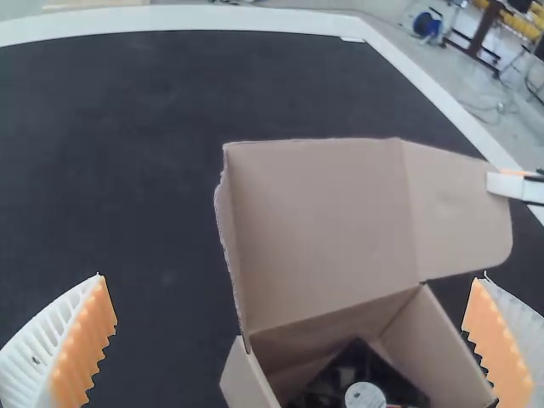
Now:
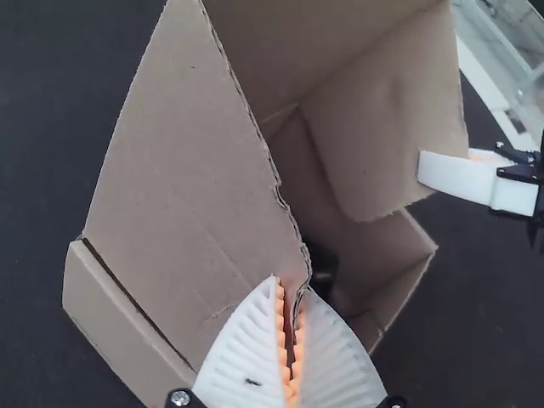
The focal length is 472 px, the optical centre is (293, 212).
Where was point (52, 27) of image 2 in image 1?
[192, 212]
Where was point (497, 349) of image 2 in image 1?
out of view
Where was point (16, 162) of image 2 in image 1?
[192, 334]
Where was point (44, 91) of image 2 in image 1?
[202, 273]
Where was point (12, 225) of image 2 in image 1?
[198, 383]
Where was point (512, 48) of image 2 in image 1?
out of view
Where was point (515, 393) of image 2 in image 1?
out of view
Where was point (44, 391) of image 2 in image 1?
out of view
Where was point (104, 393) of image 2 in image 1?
out of view
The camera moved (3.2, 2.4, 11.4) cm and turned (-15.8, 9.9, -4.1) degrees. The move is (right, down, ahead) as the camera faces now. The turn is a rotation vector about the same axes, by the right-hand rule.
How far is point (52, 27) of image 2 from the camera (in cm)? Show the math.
Match in image 1: (192, 212)
Lens distortion: too large to triangulate
Depth by eye ≈ 33.8 cm
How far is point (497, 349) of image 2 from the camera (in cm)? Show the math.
Match in image 1: out of view, so can't triangulate
Depth by eye ≈ 40.0 cm
